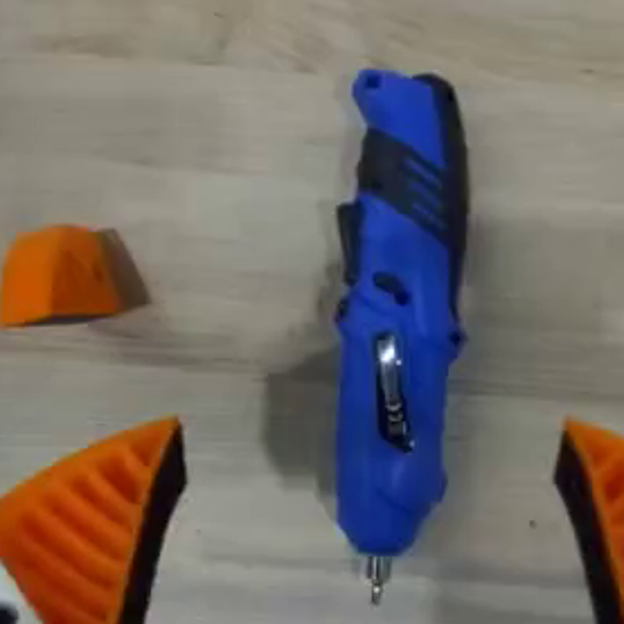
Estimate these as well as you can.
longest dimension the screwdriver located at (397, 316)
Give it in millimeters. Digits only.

204

